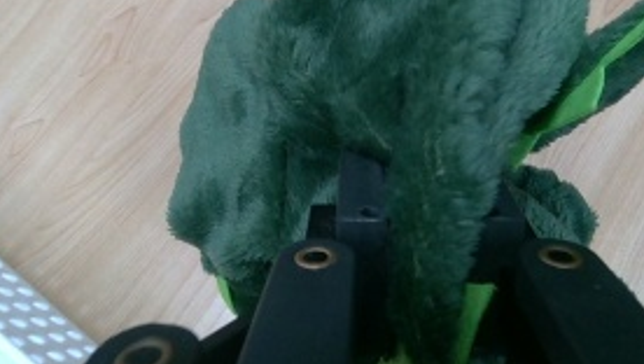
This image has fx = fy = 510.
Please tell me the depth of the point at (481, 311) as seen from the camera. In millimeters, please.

Approx. 75 millimeters.

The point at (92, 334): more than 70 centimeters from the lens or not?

No.

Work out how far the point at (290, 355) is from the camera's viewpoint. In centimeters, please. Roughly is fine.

Approx. 6 centimeters.

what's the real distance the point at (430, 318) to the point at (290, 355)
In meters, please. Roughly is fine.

Approx. 0.03 meters.

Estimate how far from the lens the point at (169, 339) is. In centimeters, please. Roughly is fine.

Approx. 6 centimeters.

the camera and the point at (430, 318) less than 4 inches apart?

Yes.

